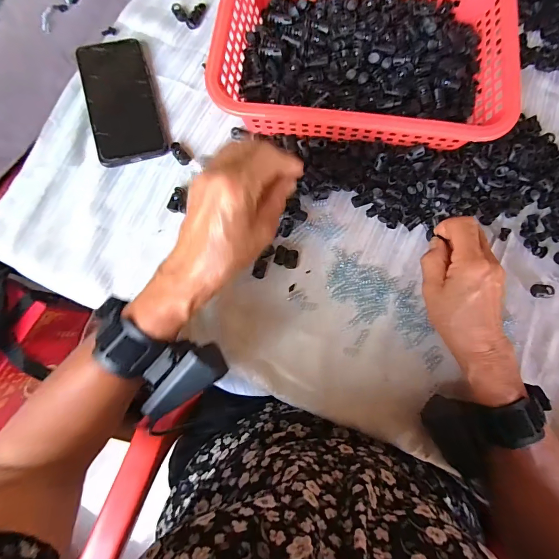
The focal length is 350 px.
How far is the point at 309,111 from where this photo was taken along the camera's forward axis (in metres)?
0.35

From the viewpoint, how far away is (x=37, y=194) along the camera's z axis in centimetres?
40.8

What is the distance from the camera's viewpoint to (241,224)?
238 millimetres

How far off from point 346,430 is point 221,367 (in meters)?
0.16

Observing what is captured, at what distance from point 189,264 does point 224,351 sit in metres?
0.13

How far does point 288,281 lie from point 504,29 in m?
0.34

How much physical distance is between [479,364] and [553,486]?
0.11 m

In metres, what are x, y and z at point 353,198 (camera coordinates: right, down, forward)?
(0.083, -0.090, 0.375)

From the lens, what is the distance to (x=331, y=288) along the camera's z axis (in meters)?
0.36

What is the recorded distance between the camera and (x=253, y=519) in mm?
222

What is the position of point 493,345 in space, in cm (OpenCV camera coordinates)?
(18.3, 5.6, 28.4)

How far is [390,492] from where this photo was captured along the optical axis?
271 mm

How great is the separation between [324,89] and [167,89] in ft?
0.64

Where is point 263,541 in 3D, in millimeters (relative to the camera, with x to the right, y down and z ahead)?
(-8, 150, 206)

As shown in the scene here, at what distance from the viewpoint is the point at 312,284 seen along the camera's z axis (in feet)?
1.20

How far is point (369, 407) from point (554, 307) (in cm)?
22.2

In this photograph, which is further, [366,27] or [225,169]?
[366,27]

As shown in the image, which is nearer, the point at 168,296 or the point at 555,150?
the point at 168,296

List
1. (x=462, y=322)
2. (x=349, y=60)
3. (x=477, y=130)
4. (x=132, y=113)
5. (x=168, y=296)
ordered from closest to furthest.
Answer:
1. (x=168, y=296)
2. (x=462, y=322)
3. (x=477, y=130)
4. (x=349, y=60)
5. (x=132, y=113)

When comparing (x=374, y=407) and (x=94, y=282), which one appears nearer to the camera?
(x=374, y=407)

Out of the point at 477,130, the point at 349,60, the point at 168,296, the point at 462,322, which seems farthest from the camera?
the point at 349,60

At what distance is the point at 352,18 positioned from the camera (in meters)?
0.35

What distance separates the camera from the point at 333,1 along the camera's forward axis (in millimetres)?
363
